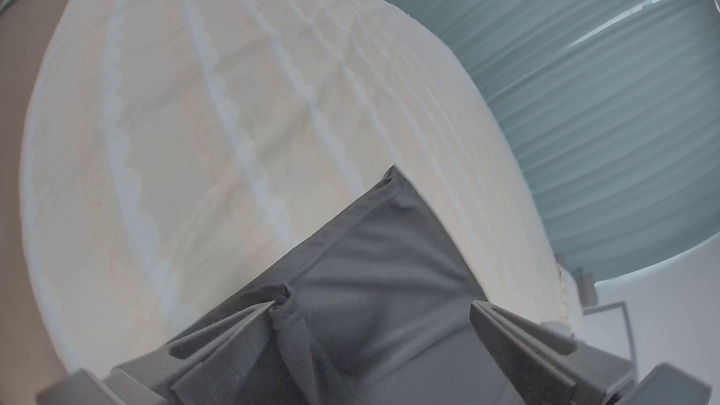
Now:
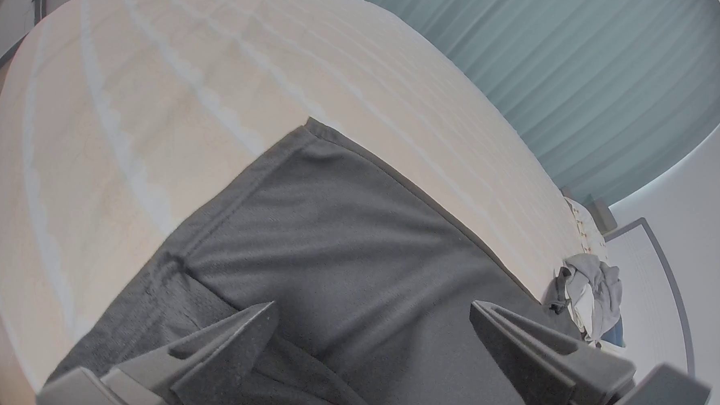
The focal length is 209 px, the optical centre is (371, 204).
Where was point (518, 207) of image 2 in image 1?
[515, 267]
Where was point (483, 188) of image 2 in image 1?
[494, 247]
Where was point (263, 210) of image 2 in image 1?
[360, 241]
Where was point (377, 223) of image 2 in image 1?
[425, 265]
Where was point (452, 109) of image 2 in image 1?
[486, 167]
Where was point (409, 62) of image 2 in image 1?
[462, 113]
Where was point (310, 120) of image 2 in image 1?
[394, 167]
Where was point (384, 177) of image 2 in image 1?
[435, 229]
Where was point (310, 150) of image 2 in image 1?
[397, 200]
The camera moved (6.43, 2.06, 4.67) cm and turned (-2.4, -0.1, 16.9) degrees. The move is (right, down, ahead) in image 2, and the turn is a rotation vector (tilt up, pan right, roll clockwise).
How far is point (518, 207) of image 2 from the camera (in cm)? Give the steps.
In image 1: (515, 267)
Lens distortion: too large to triangulate
Estimated depth ≈ 37.3 cm
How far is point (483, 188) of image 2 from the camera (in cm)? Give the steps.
In image 1: (494, 247)
Lens distortion: too large to triangulate
Estimated depth ≈ 31.0 cm
